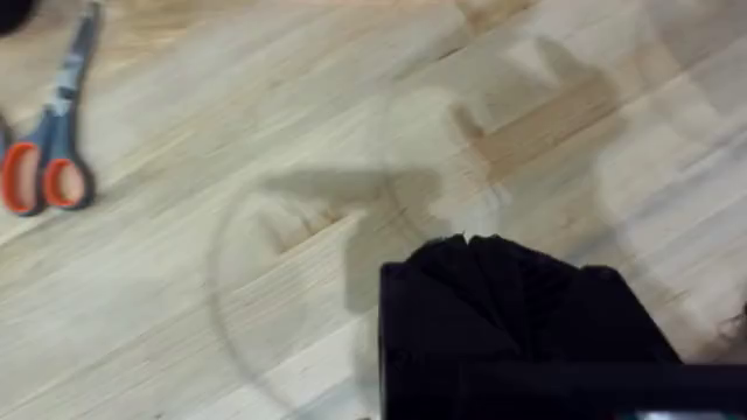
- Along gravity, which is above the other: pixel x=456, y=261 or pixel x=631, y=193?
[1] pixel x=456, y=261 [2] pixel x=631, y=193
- 1
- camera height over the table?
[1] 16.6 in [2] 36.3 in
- 1
